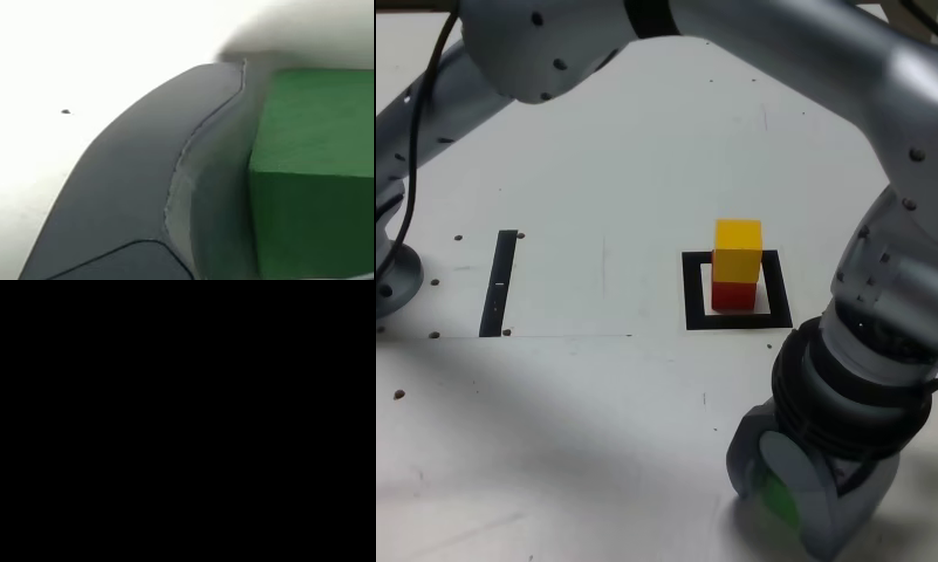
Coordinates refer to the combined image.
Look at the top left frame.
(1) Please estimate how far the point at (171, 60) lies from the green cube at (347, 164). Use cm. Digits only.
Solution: 6.2
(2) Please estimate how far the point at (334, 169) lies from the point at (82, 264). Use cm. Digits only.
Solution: 5.2
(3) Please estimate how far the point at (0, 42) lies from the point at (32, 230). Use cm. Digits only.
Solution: 8.4
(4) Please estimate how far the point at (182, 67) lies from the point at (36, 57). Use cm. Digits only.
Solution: 4.4
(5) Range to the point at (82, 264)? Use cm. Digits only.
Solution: 7.8
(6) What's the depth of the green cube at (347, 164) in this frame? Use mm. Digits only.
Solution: 105
